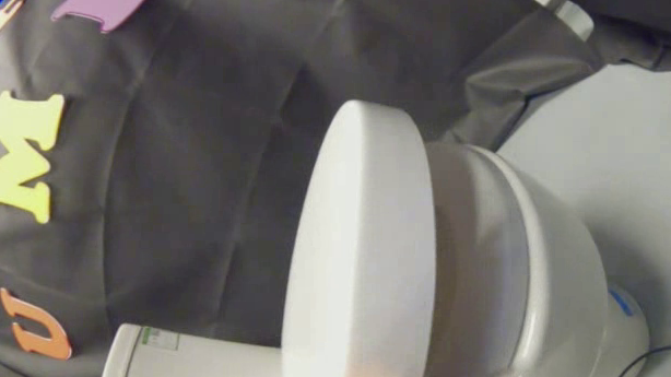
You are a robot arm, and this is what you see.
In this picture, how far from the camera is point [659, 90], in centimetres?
roughly 46.2 centimetres

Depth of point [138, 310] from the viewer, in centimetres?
roughly 96.0 centimetres

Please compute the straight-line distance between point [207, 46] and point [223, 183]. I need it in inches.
roughly 17.1 inches

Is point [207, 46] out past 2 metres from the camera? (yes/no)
no

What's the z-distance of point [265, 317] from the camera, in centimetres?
roughly 112.0 centimetres

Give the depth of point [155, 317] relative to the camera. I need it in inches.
roughly 38.9 inches

